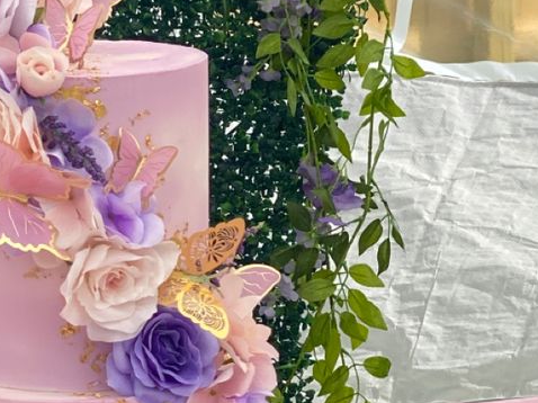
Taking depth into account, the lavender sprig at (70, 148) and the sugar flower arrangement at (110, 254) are 0.2 feet apart.
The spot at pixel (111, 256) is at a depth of 4.4 feet.
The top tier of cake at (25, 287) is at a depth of 4.5 feet.
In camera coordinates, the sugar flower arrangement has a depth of 4.4 feet.
